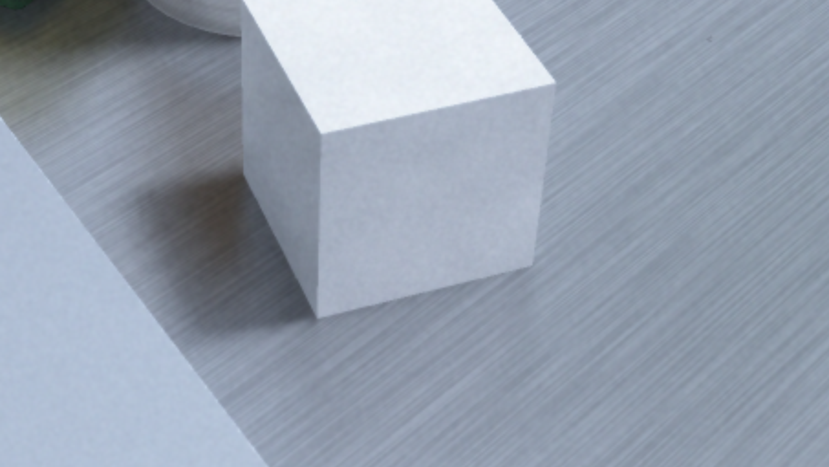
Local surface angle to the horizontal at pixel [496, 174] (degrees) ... 90
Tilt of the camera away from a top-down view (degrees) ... 48
